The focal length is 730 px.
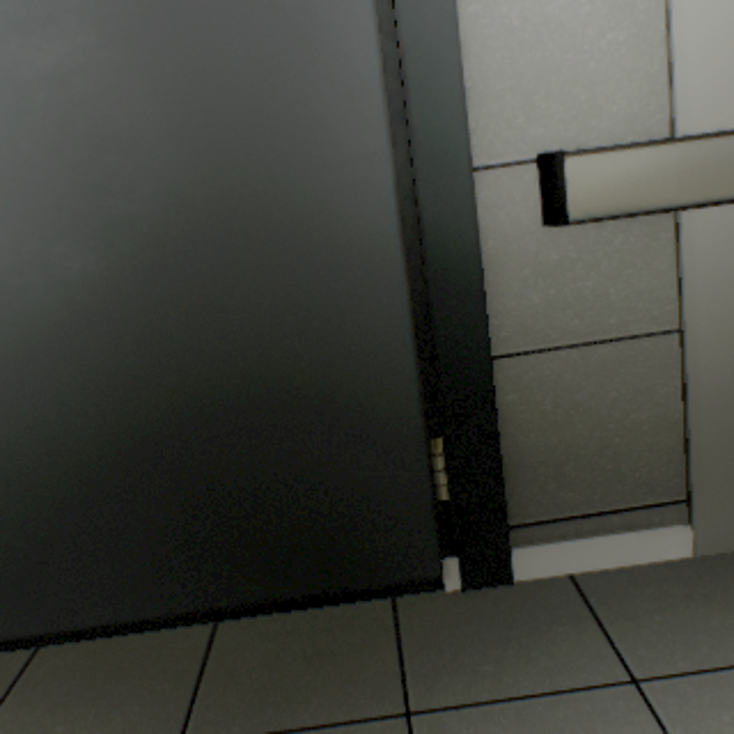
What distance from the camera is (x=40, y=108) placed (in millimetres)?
1758

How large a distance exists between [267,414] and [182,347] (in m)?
0.28

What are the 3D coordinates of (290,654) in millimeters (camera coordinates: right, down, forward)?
(-194, 730, 1881)

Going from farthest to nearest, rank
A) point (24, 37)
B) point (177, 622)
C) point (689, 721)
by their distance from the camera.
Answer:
point (177, 622), point (24, 37), point (689, 721)

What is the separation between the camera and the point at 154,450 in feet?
6.41

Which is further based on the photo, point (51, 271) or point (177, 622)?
point (177, 622)

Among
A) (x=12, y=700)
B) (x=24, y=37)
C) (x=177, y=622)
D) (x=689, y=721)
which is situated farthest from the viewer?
(x=177, y=622)

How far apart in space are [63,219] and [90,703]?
1.18m

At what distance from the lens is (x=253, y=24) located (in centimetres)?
173

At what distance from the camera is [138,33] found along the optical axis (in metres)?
1.73

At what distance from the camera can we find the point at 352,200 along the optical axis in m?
1.83

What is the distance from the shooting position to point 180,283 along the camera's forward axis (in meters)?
1.86

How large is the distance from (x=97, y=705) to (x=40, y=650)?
38cm

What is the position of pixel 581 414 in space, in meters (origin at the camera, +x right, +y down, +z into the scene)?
(0.58, 0.13, 1.99)

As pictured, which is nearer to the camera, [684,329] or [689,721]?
[689,721]

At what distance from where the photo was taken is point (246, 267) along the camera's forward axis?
73.0 inches

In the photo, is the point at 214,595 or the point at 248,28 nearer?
the point at 248,28

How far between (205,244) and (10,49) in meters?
0.63

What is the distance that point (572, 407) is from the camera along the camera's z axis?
6.50 ft

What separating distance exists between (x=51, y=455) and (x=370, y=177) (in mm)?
1102

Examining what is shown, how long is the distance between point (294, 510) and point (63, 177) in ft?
3.38

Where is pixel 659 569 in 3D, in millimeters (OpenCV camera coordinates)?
(809, 560, 2024)

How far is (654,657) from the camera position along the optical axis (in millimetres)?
1676
